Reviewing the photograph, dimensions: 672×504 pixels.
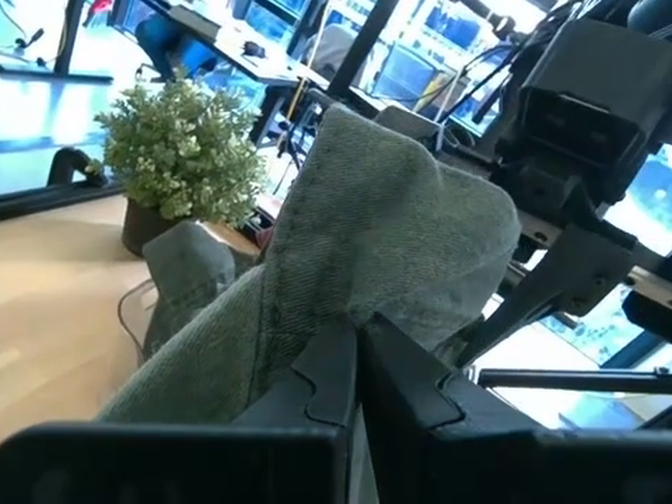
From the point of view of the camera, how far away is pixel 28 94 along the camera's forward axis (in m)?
2.610

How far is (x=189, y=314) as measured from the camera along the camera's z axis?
0.338 metres

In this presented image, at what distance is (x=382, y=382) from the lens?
0.075m

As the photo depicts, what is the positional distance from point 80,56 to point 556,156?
161.62 inches

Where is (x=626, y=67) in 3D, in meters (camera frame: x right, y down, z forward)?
(0.108, -0.069, 0.179)

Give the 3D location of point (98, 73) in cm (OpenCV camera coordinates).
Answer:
(-183.1, -137.5, 334.3)

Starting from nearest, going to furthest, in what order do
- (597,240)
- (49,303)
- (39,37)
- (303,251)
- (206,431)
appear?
(206,431) → (303,251) → (597,240) → (49,303) → (39,37)

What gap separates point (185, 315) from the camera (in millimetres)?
340

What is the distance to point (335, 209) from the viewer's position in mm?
116

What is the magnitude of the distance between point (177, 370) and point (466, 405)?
7.2 cm

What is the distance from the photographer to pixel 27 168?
2065mm

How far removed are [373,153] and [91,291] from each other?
434 mm

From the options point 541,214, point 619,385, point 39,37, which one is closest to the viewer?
point 541,214

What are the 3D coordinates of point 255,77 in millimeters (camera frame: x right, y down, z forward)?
(-351, -748, 1930)

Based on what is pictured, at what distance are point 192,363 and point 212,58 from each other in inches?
145.02

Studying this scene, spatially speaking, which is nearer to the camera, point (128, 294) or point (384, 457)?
point (384, 457)

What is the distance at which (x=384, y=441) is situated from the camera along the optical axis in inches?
2.99

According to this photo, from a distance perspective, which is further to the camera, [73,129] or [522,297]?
[73,129]

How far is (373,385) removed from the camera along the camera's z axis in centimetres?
8.2

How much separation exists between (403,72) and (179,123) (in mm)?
2601

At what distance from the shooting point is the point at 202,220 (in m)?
0.465

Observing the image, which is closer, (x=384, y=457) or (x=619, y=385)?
(x=384, y=457)

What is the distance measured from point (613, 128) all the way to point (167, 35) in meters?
3.633
